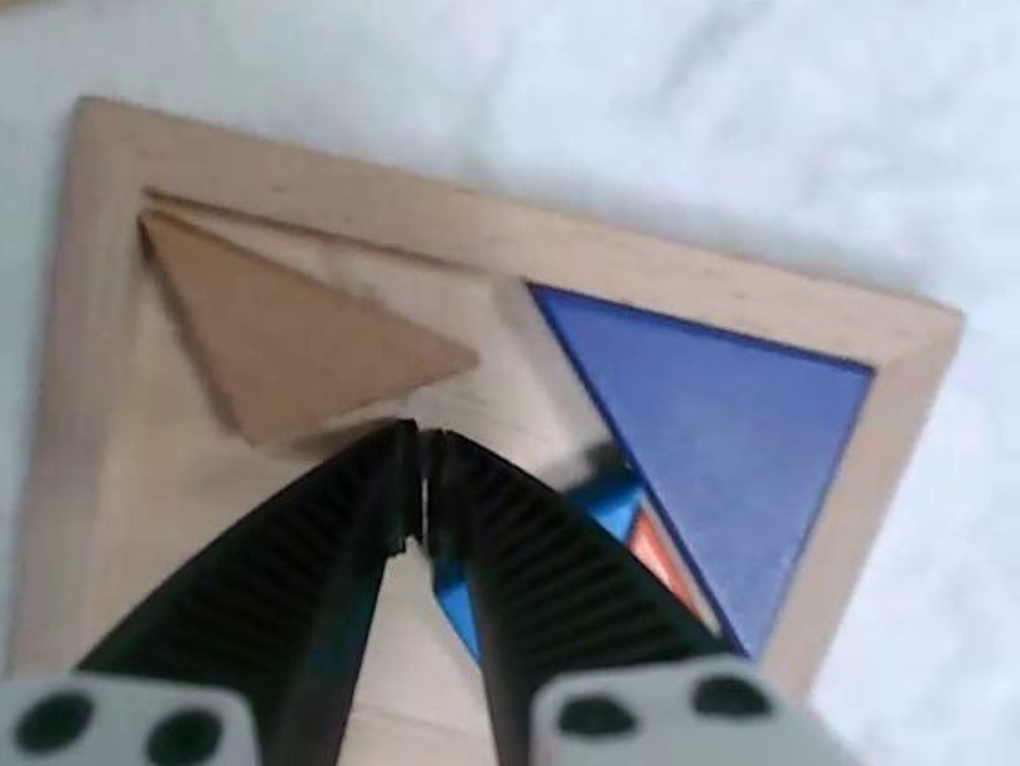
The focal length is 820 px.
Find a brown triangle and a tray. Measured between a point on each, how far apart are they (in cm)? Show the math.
Brown triangle: at (293, 331), depth ≈ 11.1 cm
Tray: at (106, 294), depth ≈ 10.9 cm
Difference in the image plane ≈ 2.5 cm
Depth difference = 11.1 − 10.9 = 0.2 cm
Straight-line distance = √(difference in the image plane² + depth difference²) = √(2.5² + 0.2²) = 2.5 cm
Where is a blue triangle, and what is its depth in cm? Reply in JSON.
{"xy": [710, 422], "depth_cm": 11.4}
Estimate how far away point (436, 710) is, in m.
0.131
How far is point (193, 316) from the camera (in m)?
0.111
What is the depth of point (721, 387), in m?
0.112
